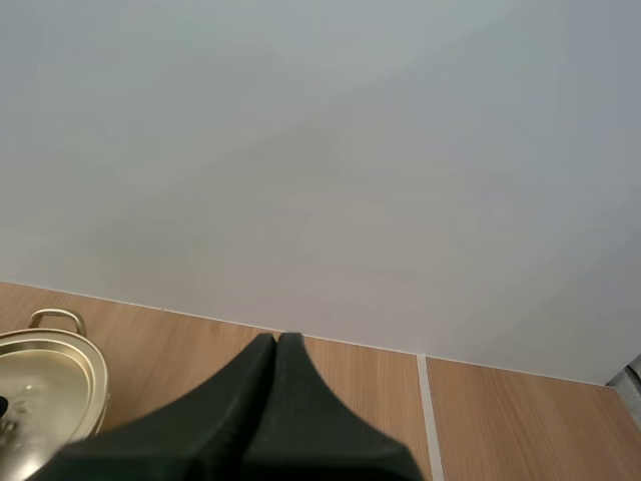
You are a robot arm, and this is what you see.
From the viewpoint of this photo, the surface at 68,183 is 40.2 cm away.
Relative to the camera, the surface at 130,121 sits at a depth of 34.9 cm.
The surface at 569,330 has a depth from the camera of 46.5 cm.
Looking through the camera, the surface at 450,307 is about 45.8 cm away.
